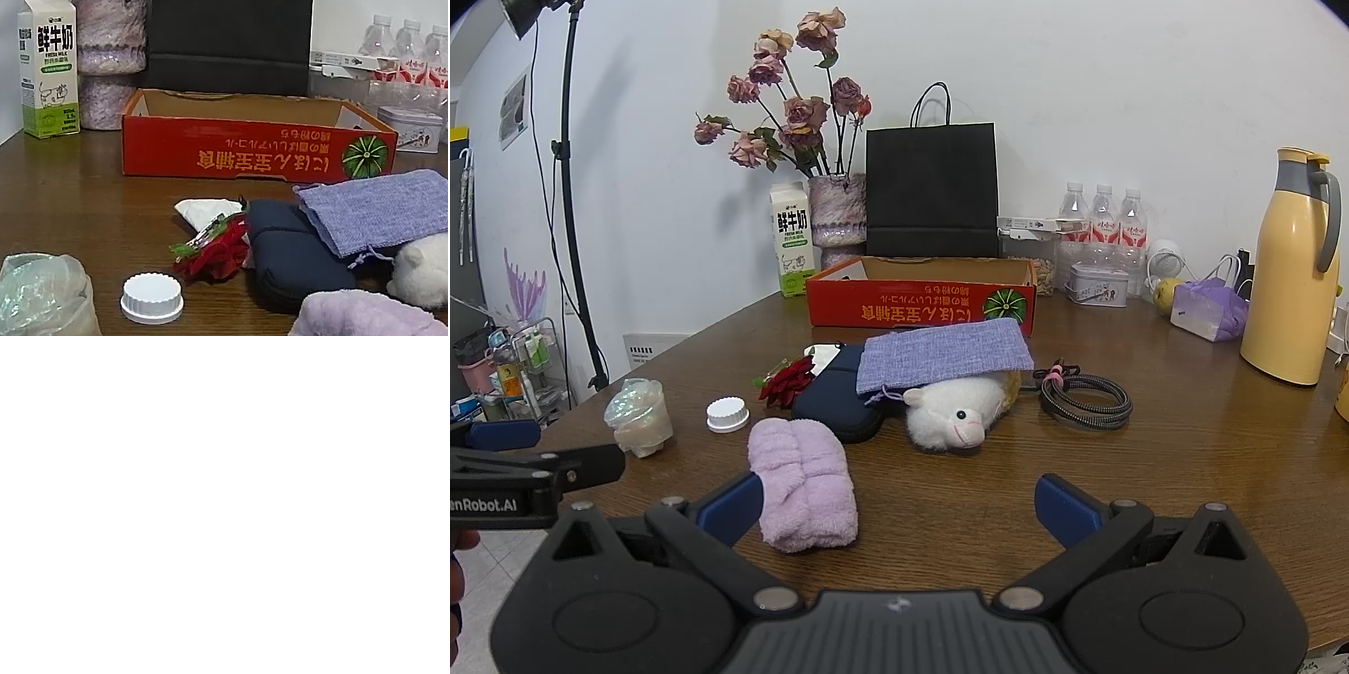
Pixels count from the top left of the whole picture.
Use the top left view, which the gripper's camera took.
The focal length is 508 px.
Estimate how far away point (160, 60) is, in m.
0.763
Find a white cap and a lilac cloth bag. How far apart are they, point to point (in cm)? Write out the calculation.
White cap: pixel (152, 298), depth ≈ 31.4 cm
Lilac cloth bag: pixel (387, 204), depth ≈ 37.4 cm
Difference across the image ≈ 19.0 cm
Depth difference = 37.4 − 31.4 = 6.0 cm
Straight-line distance = √(difference across the image² + depth difference²) = √(19.0² + 6.0²) = 19.9 cm
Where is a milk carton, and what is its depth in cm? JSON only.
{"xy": [49, 72], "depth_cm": 71.9}
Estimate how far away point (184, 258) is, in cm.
35.9
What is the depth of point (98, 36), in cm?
73.2
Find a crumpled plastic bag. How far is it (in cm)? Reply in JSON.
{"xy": [45, 316], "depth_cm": 24.3}
